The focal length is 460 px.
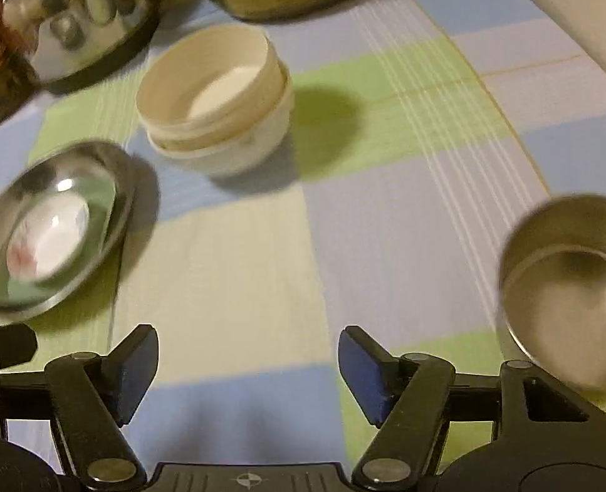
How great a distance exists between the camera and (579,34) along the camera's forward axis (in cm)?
37.0

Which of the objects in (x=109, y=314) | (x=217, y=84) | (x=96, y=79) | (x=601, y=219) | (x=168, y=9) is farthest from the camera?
(x=168, y=9)

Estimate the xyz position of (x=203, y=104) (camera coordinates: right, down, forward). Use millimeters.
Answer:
(-88, -129, 406)

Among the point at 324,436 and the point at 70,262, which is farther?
the point at 70,262

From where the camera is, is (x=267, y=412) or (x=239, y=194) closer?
(x=267, y=412)

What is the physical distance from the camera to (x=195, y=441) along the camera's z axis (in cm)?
27.7

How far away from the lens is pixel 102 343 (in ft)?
1.127

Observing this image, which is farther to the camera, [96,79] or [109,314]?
[96,79]

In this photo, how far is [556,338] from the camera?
0.248 metres

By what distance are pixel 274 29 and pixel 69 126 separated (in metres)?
0.294

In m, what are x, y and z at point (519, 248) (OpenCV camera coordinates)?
(0.126, 0.003, 0.251)

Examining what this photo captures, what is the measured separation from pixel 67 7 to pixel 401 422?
0.637 meters

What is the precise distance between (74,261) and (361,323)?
26.8 cm

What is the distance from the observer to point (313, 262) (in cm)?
32.8

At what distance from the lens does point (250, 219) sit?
0.366m

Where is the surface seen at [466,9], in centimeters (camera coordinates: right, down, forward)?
(18.4, -25.0, 44.1)

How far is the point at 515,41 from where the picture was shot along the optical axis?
1.290 ft

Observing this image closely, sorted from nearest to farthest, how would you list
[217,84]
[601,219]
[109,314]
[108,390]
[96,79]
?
[108,390] → [601,219] → [109,314] → [217,84] → [96,79]

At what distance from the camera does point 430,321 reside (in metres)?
0.280

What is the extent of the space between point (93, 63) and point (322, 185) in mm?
415

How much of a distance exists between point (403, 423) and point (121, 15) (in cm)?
64.0

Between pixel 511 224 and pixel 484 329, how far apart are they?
3.11 inches

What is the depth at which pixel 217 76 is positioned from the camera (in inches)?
15.78
